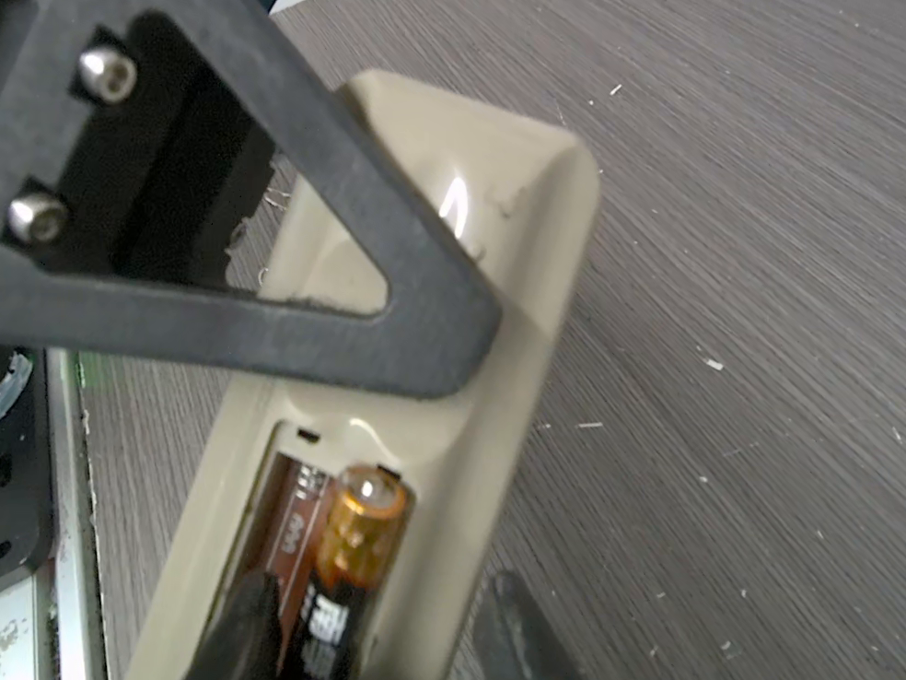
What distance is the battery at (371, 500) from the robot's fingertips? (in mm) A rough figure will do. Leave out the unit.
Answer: 20
